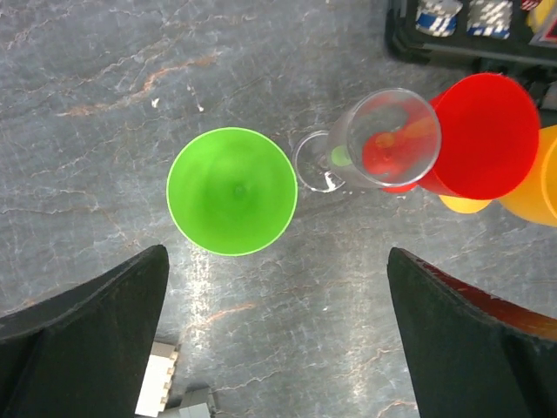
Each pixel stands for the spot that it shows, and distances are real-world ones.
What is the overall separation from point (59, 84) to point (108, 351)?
38.0cm

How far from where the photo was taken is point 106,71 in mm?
390

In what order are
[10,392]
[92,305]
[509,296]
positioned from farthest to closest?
[509,296], [92,305], [10,392]

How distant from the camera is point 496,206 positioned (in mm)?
423

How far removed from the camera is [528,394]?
0.06 m

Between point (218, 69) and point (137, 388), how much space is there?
0.35 meters

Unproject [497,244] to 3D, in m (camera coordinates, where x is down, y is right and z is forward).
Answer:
(0.041, 0.252, 0.425)

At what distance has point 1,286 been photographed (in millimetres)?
394

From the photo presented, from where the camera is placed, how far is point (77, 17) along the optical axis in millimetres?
386

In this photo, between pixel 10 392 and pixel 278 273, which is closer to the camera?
pixel 10 392

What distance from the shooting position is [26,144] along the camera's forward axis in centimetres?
38.9

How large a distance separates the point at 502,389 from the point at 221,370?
385 millimetres

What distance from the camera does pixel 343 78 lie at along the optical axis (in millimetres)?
405

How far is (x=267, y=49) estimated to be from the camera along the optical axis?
1.309ft

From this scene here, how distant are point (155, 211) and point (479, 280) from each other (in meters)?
0.37

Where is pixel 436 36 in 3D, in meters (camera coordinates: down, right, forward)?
(-0.165, 0.151, 0.355)

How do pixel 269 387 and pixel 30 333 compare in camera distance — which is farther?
pixel 269 387

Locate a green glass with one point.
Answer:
(232,192)
